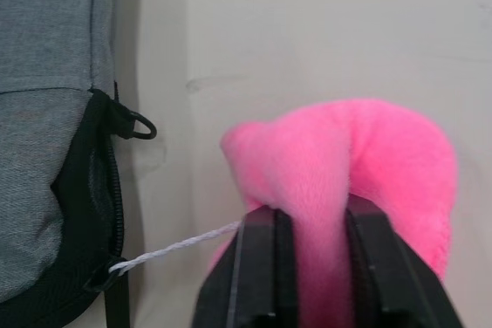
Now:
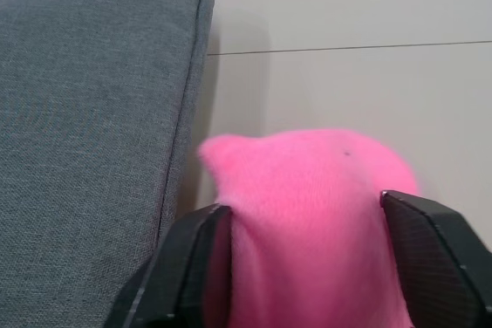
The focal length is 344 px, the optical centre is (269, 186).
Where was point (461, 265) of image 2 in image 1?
on the gripper
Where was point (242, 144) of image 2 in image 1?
moved
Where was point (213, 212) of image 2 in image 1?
on the gripper
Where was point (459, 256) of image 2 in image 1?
on the gripper
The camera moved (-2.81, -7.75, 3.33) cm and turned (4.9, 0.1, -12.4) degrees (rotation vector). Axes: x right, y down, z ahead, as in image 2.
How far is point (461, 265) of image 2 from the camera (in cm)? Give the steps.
In image 1: it moves with the camera, so can't triangulate
Depth ≈ 6.2 cm
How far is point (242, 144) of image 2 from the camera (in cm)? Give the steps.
In image 1: it moved, so can't triangulate
Depth ≈ 11.6 cm
